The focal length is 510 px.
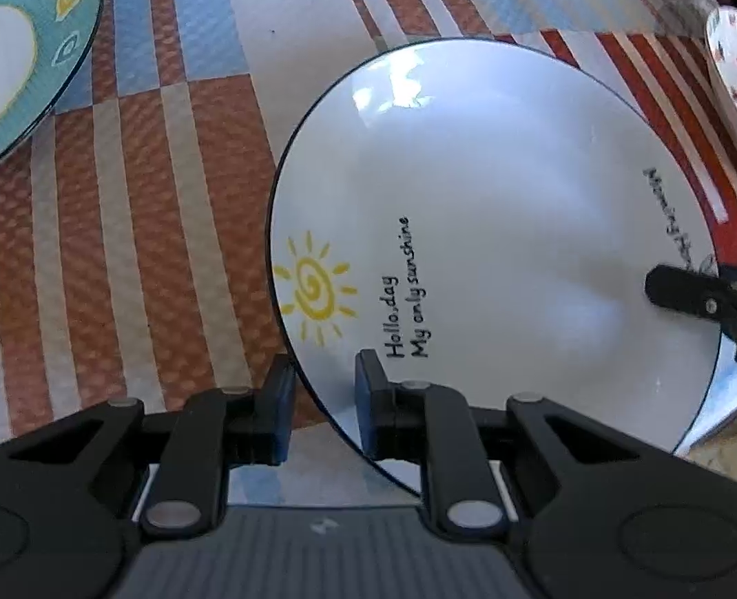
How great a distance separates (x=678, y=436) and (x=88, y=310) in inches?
9.46

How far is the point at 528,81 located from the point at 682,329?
0.444 ft

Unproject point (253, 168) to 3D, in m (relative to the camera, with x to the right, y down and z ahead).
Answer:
(-0.049, -0.056, 0.209)

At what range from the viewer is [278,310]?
0.158m

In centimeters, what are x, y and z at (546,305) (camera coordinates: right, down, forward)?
(7.6, 0.4, 21.0)

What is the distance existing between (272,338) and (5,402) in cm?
11.4

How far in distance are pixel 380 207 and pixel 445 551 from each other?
6.41 inches

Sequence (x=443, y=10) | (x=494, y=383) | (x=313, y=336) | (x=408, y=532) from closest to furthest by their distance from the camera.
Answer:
(x=408, y=532) < (x=313, y=336) < (x=494, y=383) < (x=443, y=10)

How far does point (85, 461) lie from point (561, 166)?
0.227m

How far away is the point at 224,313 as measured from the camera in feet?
0.625

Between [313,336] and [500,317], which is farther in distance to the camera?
[500,317]

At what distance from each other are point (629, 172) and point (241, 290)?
0.622 feet

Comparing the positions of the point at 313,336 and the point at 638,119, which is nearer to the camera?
the point at 313,336

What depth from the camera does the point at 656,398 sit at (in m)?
0.188

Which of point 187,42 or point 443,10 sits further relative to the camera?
point 443,10

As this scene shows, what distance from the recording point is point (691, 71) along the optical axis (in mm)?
293

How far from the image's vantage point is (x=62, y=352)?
174mm

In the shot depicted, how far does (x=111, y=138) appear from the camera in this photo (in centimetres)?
20.0

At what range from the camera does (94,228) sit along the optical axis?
189 mm

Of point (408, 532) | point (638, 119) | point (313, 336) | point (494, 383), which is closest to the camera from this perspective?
point (408, 532)

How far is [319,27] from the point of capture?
0.237 m

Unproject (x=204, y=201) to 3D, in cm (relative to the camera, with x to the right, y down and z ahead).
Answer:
(-6.7, -4.0, 20.1)

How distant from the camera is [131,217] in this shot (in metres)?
0.193
